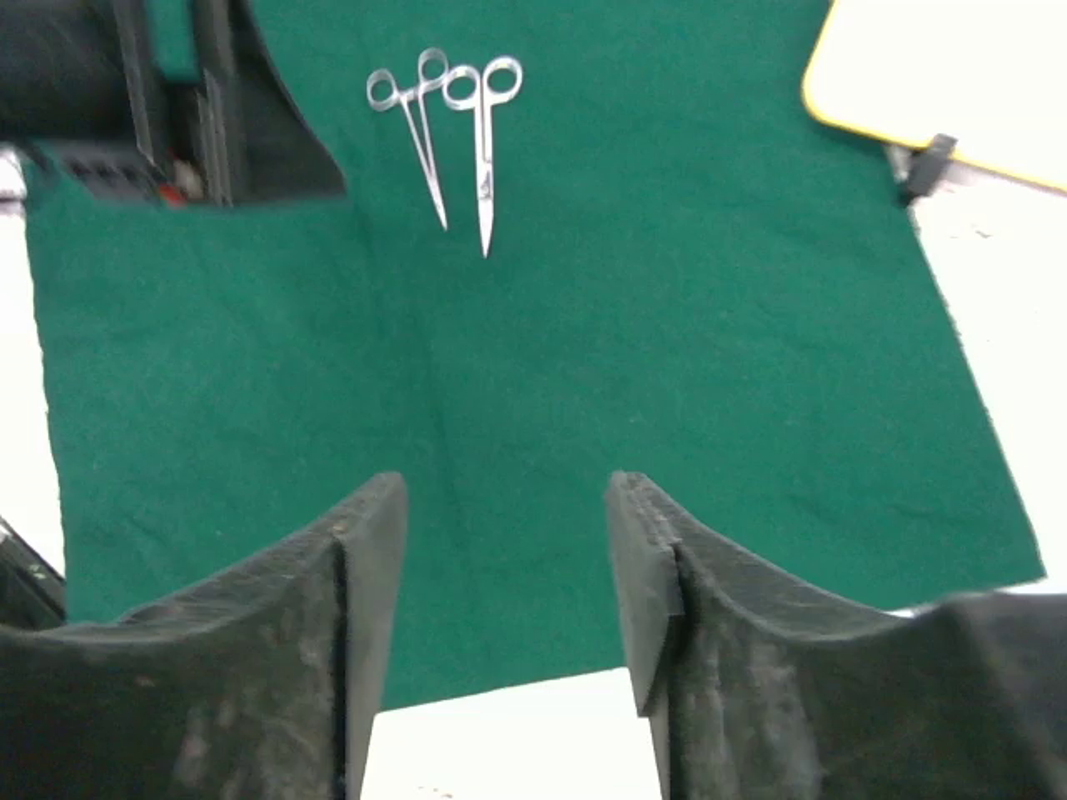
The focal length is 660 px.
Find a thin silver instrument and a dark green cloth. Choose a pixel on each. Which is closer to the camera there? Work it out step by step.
Thin silver instrument: pixel (402, 99), depth ≈ 44.7 cm
Dark green cloth: pixel (702, 309), depth ≈ 38.0 cm
Comparison: 38.0 < 44.7
Closer to the camera: dark green cloth
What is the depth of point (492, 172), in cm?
42.4
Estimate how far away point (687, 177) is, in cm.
39.2
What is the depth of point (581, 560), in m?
0.377
